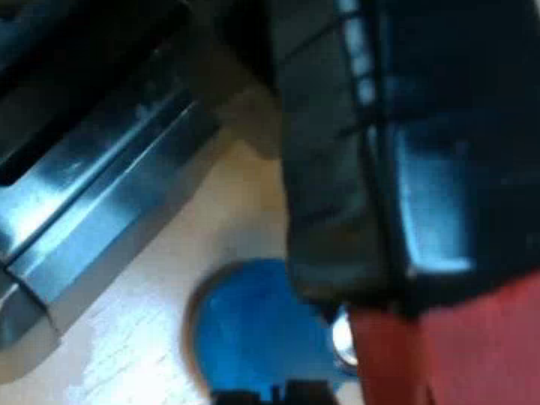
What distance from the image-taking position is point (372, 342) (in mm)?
91

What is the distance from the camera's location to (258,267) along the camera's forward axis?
0.27 metres

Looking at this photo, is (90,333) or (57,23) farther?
(90,333)

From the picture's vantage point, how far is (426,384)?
84 millimetres

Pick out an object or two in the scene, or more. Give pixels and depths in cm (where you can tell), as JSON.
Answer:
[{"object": "machine", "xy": [27, 158], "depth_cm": 21.2}, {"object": "round blue tamper", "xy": [252, 323], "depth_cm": 25.6}, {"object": "handle", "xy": [432, 128]}]

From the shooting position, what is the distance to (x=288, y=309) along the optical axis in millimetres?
260

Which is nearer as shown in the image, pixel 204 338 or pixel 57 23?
pixel 57 23

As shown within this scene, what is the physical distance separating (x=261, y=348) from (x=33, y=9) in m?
0.11

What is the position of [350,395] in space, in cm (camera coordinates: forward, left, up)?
(29.2, -2.6, -6.2)

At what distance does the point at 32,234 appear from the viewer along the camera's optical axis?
207mm

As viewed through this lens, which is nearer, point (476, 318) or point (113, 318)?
point (476, 318)

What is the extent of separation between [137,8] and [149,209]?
0.05 meters

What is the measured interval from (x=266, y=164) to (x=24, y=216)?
106 mm

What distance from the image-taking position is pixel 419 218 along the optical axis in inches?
3.52

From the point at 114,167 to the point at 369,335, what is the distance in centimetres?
13.8

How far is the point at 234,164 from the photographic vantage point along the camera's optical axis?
292 millimetres

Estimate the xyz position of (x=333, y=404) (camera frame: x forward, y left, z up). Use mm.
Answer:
(107, -8, -24)

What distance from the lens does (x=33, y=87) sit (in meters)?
0.21
